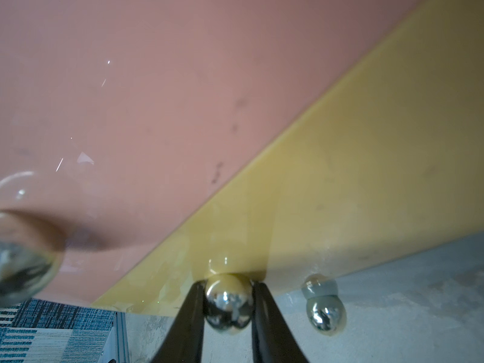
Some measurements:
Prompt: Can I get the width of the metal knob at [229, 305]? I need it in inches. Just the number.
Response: 0.8

